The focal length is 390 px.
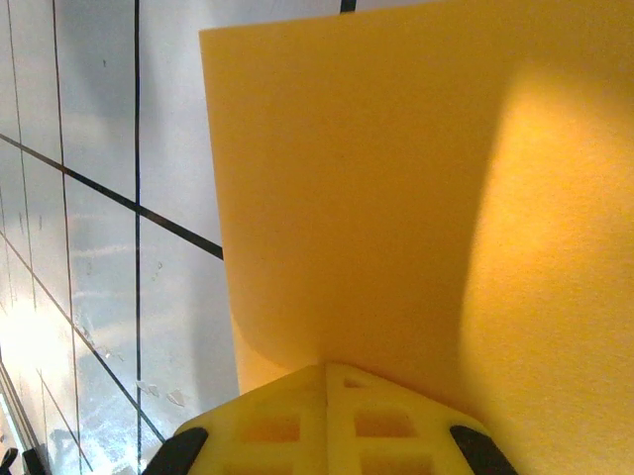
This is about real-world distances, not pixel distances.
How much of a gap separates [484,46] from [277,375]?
0.283ft

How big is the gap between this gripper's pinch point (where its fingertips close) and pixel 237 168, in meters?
0.056

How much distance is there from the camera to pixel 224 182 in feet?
0.324

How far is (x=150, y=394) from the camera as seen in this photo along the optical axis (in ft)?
0.578

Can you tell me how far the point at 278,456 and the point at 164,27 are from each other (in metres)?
0.132

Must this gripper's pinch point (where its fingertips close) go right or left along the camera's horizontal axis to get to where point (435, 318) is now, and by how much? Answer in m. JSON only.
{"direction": "right", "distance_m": 0.019}

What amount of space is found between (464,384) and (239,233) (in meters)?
0.062

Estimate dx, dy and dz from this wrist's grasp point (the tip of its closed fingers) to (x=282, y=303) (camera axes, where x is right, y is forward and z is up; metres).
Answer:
(-0.010, 0.002, 0.020)

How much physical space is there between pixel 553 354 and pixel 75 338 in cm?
27.5

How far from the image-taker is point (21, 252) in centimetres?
33.7

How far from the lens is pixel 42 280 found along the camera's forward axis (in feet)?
0.969

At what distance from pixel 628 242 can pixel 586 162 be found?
12 mm

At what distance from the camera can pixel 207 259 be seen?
0.128m

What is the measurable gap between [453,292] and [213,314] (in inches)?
3.44

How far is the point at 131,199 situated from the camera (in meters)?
0.163

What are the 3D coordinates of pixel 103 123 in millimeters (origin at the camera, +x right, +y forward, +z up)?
(-95, 173, 53)

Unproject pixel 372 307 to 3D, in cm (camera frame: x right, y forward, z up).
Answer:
(1.1, 7.7, -1.3)

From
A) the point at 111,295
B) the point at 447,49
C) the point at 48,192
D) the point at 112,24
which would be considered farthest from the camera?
the point at 48,192

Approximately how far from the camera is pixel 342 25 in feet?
0.223

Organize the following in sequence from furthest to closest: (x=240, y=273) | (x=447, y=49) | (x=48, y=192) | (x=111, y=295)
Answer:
(x=48, y=192), (x=111, y=295), (x=240, y=273), (x=447, y=49)

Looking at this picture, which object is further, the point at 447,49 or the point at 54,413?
the point at 54,413

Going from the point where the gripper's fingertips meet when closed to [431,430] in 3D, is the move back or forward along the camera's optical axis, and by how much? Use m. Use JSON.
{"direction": "back", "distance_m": 0.032}

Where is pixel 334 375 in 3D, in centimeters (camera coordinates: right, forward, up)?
(0.4, 8.2, -2.8)

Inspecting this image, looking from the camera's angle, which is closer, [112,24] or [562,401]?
[562,401]

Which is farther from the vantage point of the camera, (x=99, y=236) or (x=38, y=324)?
(x=38, y=324)

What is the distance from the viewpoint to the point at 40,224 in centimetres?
27.8

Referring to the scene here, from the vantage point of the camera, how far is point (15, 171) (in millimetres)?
312
